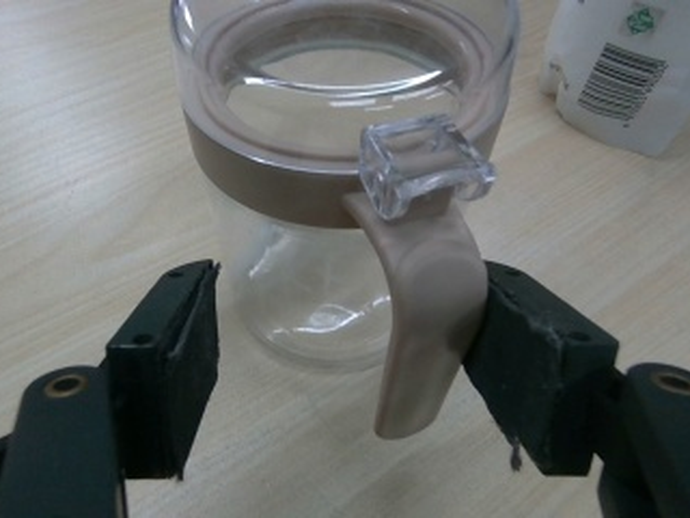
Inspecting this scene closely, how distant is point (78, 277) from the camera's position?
18.2 cm

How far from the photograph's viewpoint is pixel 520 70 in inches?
11.09

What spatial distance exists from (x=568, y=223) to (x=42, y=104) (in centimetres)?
27.8

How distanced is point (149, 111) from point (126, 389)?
218mm

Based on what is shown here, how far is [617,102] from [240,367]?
0.667 ft

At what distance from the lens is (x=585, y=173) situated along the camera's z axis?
0.753 ft

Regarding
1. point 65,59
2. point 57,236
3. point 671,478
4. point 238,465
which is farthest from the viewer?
point 65,59

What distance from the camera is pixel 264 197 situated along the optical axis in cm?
11.1

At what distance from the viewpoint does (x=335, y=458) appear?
0.147 meters

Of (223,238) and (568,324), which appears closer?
(568,324)

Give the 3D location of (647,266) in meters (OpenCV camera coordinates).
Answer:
(0.121, 0.003, 0.198)

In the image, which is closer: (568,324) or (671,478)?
(671,478)

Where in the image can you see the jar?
[337,162]

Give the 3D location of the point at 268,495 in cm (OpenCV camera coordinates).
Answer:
(-2.3, 7.2, 14.0)

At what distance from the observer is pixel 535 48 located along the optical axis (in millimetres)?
296

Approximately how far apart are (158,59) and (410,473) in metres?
0.268

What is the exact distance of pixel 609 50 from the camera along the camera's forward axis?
211 mm

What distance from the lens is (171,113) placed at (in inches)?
9.75
